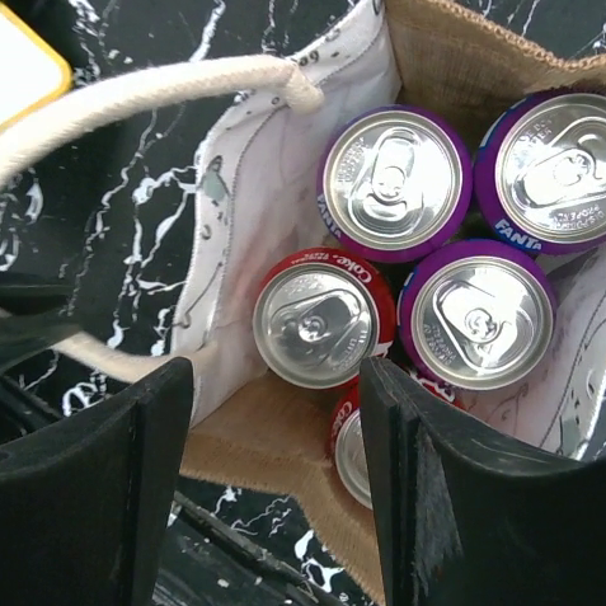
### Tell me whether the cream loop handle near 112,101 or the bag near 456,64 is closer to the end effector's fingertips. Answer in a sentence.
Closer one's the cream loop handle.

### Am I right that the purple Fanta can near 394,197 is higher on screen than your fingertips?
Yes.

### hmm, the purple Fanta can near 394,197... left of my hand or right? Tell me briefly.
Right, judging by the image.

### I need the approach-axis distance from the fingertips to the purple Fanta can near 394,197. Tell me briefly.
Around 7.6 centimeters forward.

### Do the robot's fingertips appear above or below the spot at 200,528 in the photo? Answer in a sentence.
In the photo, the robot's fingertips are above the spot at 200,528.

